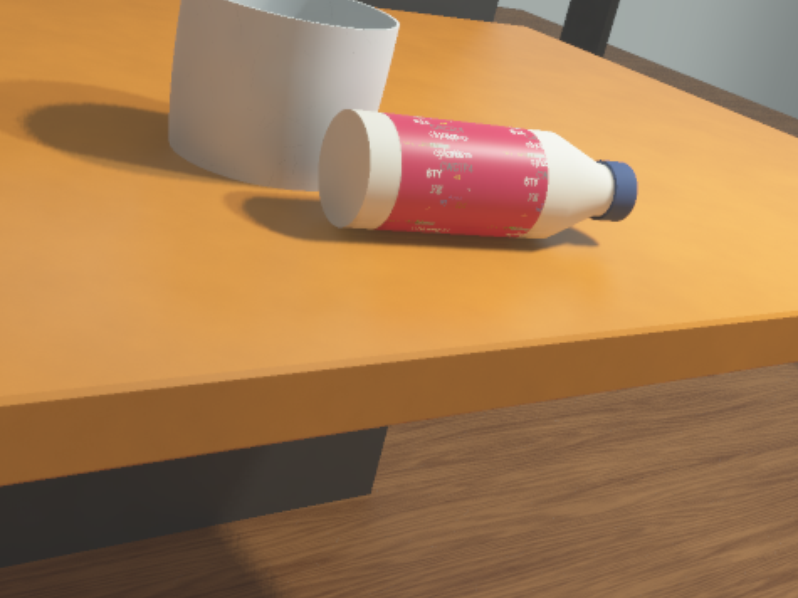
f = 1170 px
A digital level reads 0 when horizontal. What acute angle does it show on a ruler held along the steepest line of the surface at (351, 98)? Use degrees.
88

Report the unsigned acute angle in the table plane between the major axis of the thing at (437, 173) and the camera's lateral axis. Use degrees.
26

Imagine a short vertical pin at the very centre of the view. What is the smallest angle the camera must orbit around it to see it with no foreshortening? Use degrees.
22

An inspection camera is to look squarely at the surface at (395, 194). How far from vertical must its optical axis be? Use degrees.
87

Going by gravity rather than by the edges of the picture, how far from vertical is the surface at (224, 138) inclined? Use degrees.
6

